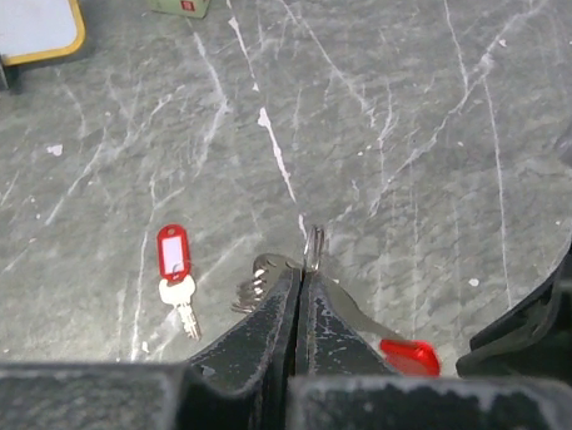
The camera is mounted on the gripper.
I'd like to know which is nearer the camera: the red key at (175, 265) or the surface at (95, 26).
the red key at (175, 265)
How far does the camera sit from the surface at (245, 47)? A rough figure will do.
48 cm
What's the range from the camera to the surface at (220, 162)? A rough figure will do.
42 cm
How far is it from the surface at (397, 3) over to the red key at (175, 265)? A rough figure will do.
36 cm
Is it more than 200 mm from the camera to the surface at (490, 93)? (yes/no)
yes
